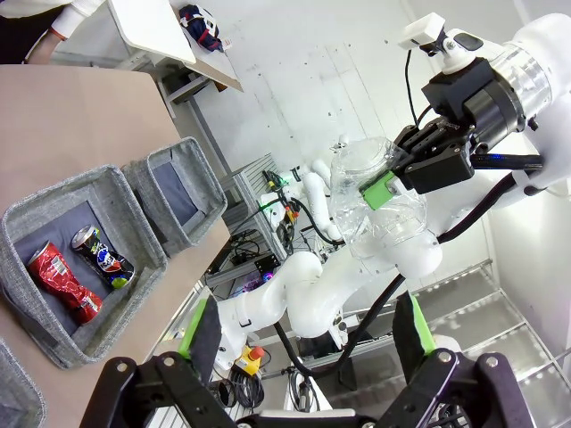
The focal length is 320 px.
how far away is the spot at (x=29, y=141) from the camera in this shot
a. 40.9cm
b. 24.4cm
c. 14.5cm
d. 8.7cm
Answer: a
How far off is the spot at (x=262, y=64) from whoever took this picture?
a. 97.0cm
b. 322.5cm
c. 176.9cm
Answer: b
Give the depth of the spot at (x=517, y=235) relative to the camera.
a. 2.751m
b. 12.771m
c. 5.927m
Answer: a
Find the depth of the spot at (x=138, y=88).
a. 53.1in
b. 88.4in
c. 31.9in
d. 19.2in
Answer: c
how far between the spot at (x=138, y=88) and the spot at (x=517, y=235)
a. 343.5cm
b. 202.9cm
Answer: a
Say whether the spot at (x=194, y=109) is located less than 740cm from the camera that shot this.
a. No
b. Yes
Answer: b
